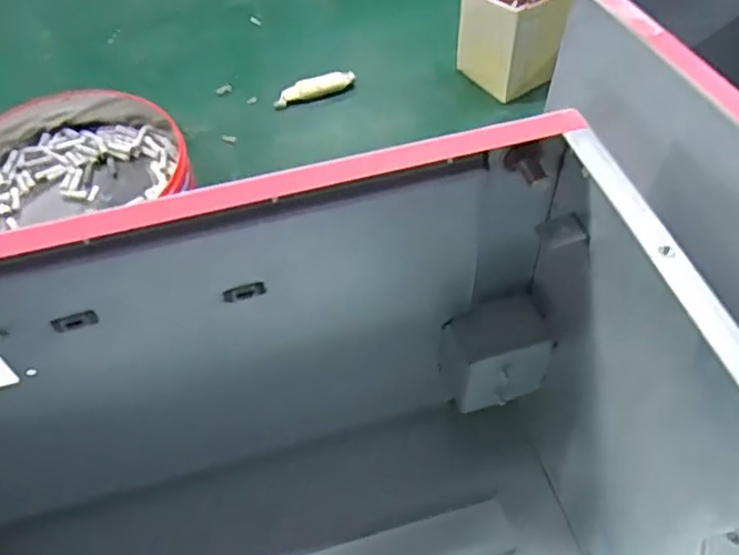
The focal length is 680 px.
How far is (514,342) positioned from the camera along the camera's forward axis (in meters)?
0.483

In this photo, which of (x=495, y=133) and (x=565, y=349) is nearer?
(x=495, y=133)

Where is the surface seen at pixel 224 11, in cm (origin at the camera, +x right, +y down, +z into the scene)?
(-21.1, -38.6, 99.0)

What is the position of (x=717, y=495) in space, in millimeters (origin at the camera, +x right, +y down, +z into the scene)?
(170, 106, 332)

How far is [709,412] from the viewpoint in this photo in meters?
0.320

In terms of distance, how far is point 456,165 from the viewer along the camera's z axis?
1.222ft

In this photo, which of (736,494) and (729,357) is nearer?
(729,357)

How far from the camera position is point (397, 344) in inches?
20.49

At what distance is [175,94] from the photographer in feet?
2.838

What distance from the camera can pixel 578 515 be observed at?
1.720ft

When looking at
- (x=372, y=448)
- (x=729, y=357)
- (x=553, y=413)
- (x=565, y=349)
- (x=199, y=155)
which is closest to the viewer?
(x=729, y=357)

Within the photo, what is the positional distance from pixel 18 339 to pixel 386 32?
725 millimetres

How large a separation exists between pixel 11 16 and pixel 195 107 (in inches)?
14.47

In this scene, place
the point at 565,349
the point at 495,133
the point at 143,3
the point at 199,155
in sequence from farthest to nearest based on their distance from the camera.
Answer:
the point at 143,3
the point at 199,155
the point at 565,349
the point at 495,133

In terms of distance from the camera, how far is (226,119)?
0.848m

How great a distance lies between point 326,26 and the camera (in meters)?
0.972

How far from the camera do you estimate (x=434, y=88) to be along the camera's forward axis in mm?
894

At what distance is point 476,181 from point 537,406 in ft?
0.782

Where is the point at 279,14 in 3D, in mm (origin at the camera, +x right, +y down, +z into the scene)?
(-131, -381, 988)

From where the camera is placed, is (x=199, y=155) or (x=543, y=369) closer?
(x=543, y=369)

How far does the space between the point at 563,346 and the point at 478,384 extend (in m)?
0.068

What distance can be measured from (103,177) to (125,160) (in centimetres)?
3.3

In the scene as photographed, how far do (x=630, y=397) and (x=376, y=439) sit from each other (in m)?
0.265
